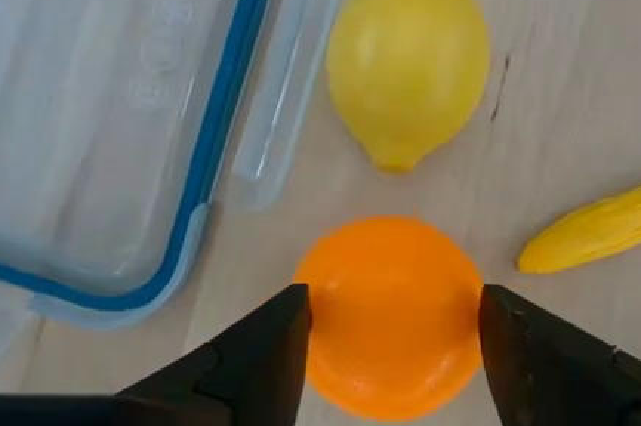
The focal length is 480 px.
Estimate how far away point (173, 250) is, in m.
0.14
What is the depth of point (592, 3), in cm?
14.7
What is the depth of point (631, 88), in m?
0.15
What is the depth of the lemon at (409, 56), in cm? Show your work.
Physical size ≈ 4.4 cm
Endpoints: (337, 113), (477, 4)
Size in pixels = √((477 - 337)² + (113 - 4)²) = 177 px
Distance = focal length × physical size / size in pixels = 480 × 4.4 / 177 = 11.9 cm
